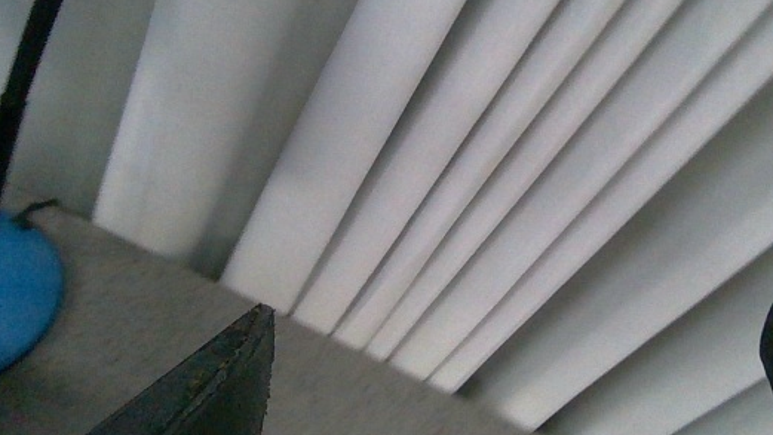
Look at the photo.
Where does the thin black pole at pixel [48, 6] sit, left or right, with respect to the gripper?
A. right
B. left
B
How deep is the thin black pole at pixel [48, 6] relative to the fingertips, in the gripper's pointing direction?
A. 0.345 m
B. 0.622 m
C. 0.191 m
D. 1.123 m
C
